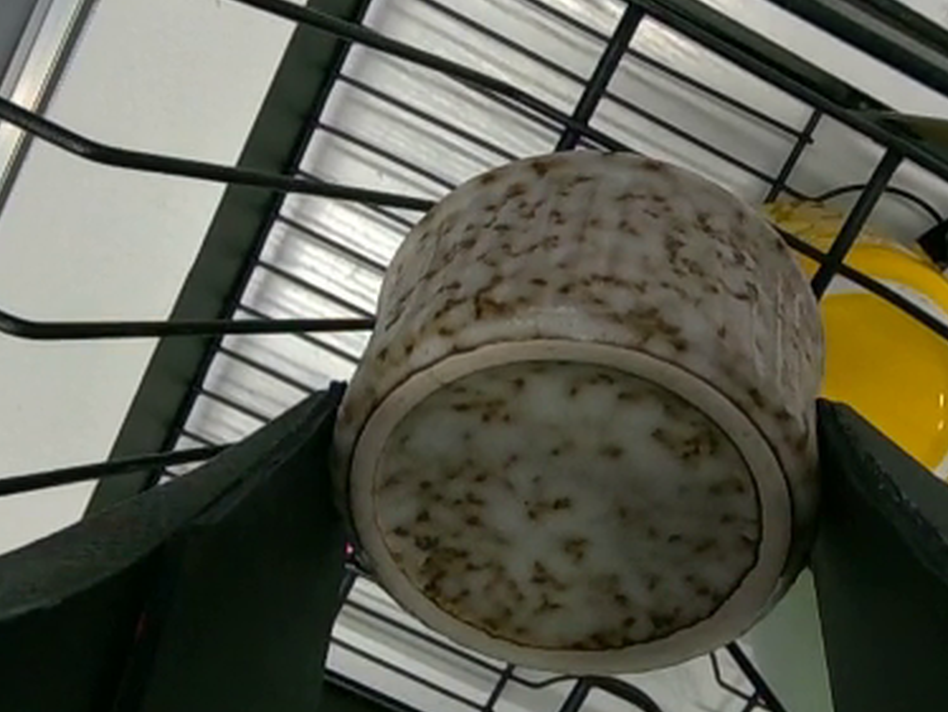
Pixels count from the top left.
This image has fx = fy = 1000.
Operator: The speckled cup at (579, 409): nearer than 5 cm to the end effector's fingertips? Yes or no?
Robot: Yes
